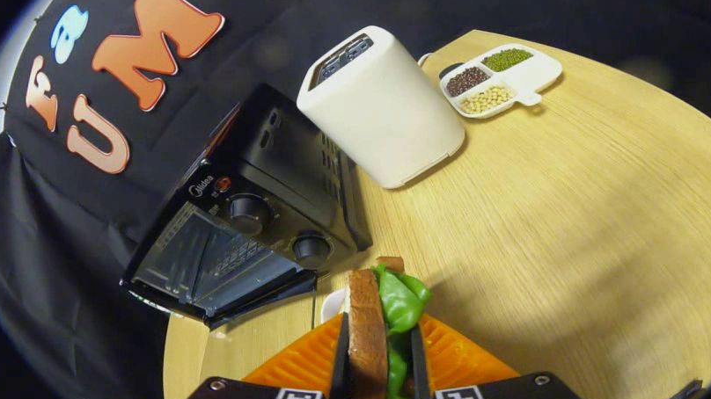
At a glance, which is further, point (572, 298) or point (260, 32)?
point (260, 32)

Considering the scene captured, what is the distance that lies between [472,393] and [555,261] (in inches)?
6.15

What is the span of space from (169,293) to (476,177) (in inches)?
17.50

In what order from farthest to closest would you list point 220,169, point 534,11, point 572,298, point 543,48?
point 534,11
point 543,48
point 220,169
point 572,298

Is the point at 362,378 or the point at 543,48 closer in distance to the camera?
the point at 362,378

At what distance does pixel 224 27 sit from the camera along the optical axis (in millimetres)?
466

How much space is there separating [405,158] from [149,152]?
75.3 cm

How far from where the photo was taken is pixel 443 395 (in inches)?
2.46

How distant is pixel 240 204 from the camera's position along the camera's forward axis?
0.705 feet

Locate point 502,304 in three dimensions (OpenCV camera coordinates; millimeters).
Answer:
(107, 90, 180)

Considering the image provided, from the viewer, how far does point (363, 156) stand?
27.7 cm

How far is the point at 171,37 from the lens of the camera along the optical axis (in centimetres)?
44.9

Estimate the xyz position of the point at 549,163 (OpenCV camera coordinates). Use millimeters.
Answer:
(170, -36, 211)

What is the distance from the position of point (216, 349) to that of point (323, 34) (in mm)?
712

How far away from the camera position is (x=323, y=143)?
38.9 centimetres

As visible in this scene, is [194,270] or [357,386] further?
[194,270]

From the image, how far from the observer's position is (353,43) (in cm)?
29.5

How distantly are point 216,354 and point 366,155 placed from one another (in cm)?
43.3

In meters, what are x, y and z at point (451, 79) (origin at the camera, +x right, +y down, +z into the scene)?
(0.134, -0.198, 0.363)

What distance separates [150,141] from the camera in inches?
24.94

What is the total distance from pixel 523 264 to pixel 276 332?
0.290m

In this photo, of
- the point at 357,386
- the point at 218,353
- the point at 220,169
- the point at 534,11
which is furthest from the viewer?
the point at 534,11

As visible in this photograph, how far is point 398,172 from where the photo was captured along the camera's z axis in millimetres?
291
